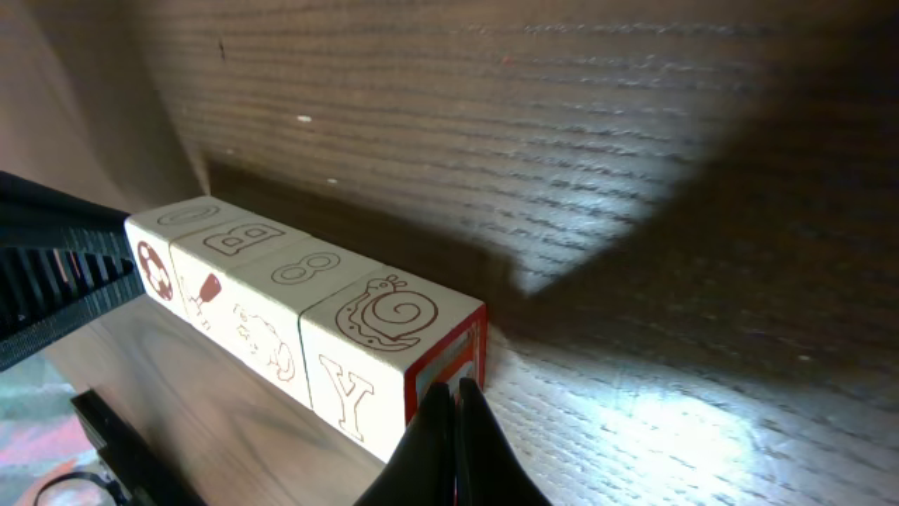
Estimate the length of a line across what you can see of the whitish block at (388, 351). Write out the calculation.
Physical size: about 4.3 cm
Edge pixels: (315, 411), (459, 294)
Size in pixels = sqrt((459 - 315)^2 + (411 - 294)^2) = 186 px
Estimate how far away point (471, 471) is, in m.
0.060
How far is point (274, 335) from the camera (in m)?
0.107
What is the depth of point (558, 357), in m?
0.097
